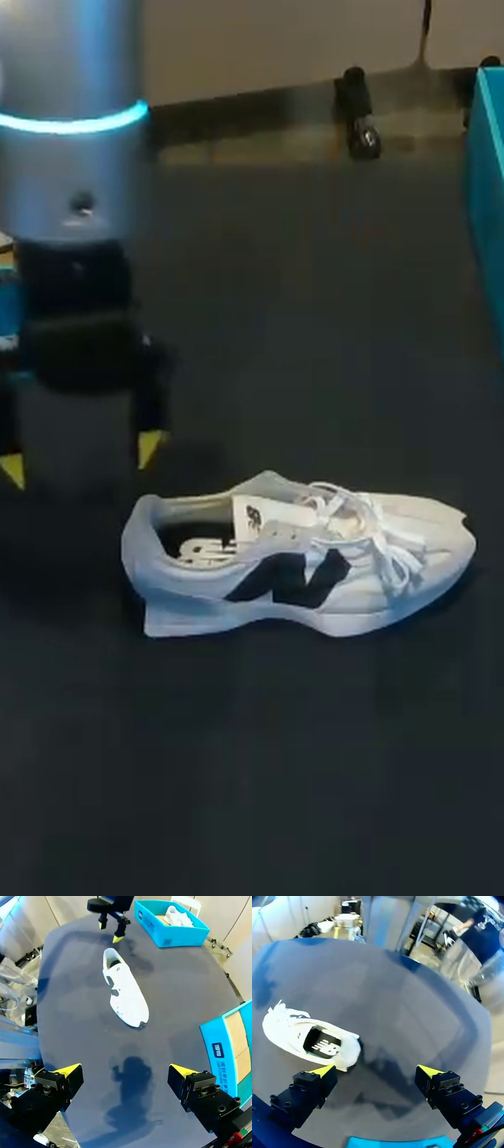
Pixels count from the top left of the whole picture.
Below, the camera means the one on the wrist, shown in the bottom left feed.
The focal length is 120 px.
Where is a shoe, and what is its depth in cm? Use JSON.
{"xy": [126, 993], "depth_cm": 35.7}
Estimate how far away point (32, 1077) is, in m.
0.74
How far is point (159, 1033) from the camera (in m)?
0.41
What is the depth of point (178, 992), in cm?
43.8
